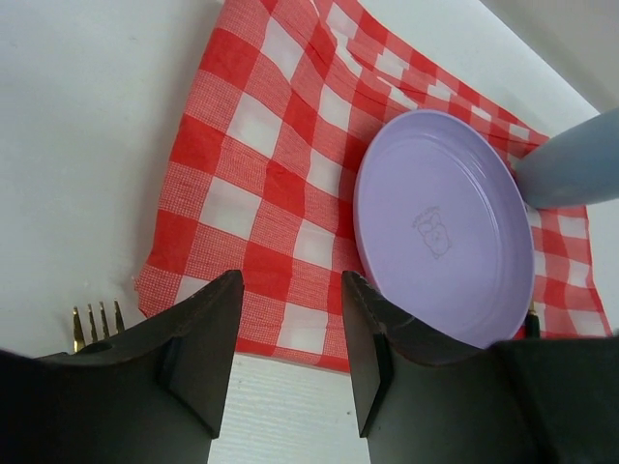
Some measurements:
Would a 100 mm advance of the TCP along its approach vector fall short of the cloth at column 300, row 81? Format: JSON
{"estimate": true}

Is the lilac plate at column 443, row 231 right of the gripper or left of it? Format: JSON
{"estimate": "right"}

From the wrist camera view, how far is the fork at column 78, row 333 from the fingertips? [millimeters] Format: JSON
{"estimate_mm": 118}

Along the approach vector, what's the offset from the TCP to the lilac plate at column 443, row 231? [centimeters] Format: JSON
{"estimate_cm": 12.4}

